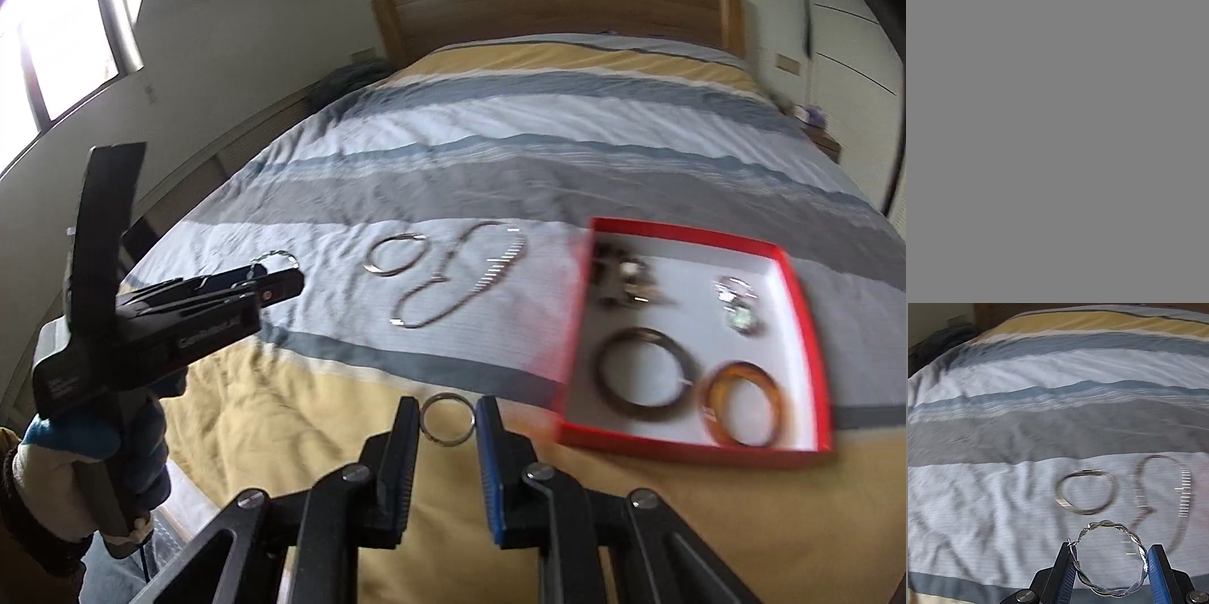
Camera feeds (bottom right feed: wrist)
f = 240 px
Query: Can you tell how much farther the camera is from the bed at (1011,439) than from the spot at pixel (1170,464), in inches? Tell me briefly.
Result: Estimated 4.0 inches.
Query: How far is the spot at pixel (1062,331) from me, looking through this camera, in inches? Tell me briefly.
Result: Approximately 43.6 inches.
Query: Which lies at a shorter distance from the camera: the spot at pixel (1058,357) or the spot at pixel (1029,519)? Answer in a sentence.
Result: The spot at pixel (1029,519) is closer.
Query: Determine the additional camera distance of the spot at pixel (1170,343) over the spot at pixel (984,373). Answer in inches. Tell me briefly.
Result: 6.3 inches, approximately.
